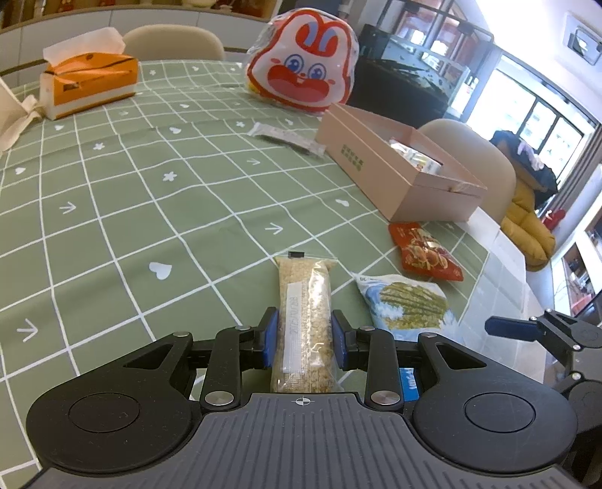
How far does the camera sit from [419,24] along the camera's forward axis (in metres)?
2.153

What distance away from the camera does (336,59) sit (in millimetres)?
454

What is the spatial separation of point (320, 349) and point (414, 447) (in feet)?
0.286

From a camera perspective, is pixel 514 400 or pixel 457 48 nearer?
pixel 514 400

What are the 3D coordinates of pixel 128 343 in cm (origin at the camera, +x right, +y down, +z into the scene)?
(-9.5, 5.2, 12.6)

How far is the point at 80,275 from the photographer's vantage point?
140 millimetres

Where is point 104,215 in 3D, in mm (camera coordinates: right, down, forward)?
(-154, -26, 180)

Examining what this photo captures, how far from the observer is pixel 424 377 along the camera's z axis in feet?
0.258

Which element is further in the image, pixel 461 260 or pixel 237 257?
pixel 461 260

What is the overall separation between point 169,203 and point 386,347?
0.200m

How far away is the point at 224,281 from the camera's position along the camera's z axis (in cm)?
17.9

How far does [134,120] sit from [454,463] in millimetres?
423

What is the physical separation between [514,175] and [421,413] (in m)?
0.896

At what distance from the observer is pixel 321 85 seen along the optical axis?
1.564ft

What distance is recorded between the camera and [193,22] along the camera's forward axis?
91.8cm

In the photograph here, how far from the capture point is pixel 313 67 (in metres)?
0.449

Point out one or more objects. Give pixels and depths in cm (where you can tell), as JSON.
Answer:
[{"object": "small clear wrapper", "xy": [286, 137]}, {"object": "green checked tablecloth", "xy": [151, 188], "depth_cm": 21.8}, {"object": "rabbit-face bag", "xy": [305, 60], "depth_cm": 43.7}, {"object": "pink box", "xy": [376, 166], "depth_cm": 31.3}, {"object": "orange tissue box", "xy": [90, 83], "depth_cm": 26.6}]

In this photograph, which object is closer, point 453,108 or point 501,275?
point 501,275
